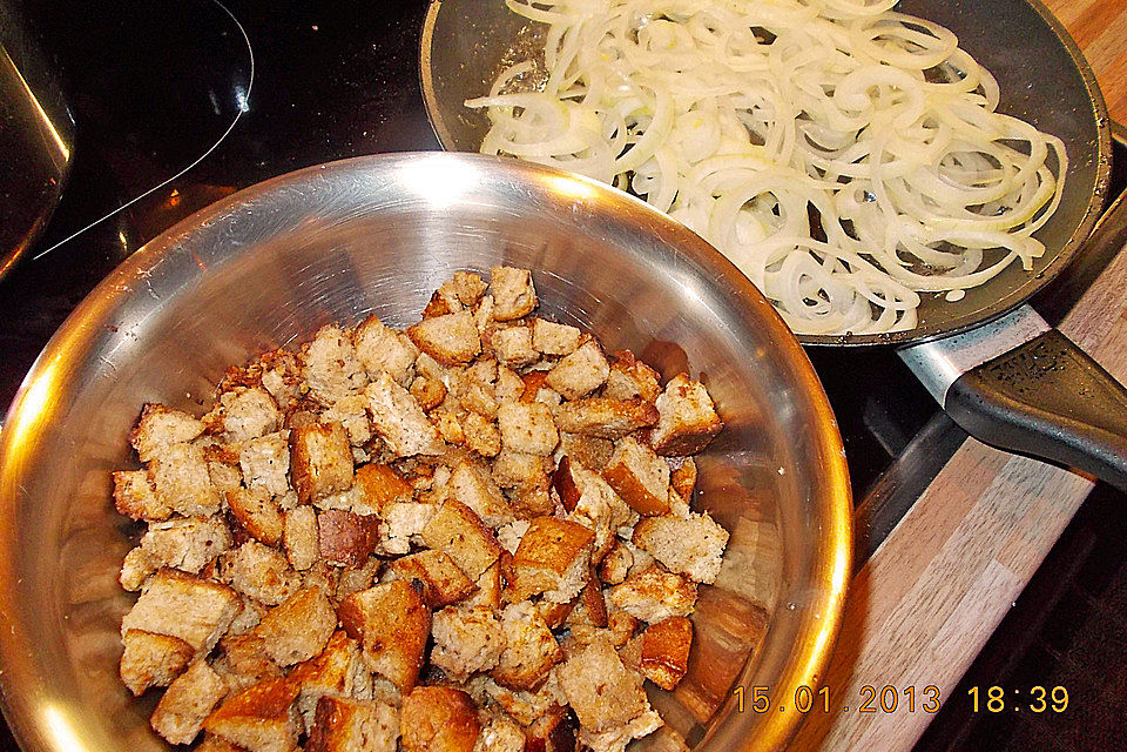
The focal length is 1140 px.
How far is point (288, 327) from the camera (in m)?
0.386
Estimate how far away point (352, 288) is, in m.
0.396
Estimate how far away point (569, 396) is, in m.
0.385
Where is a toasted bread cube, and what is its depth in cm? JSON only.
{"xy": [183, 609], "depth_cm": 32.1}
